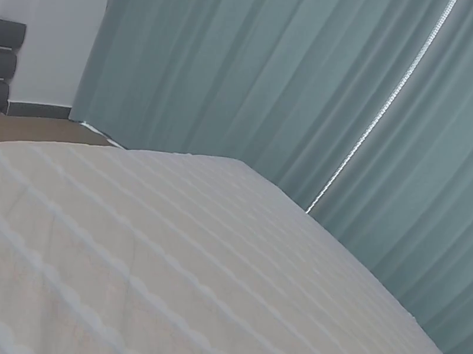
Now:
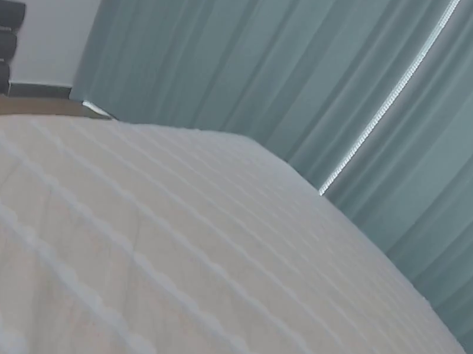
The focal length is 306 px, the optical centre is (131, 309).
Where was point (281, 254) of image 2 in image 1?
[268, 275]
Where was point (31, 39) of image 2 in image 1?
[30, 60]
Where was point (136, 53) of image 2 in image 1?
[132, 76]
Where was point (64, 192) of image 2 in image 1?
[66, 218]
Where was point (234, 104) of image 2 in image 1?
[226, 126]
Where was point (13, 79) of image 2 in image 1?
[12, 99]
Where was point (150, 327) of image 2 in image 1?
[144, 344]
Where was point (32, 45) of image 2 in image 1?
[31, 66]
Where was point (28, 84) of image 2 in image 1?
[28, 104]
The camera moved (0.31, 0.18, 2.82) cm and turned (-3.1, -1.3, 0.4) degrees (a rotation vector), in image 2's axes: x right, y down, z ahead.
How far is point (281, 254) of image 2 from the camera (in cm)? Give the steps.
Match in image 1: (268, 275)
Lens distortion: too large to triangulate
Estimated depth ≈ 43.6 cm
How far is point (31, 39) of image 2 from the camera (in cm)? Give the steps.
Match in image 1: (30, 60)
Lens distortion: too large to triangulate
Estimated depth ≈ 134.4 cm
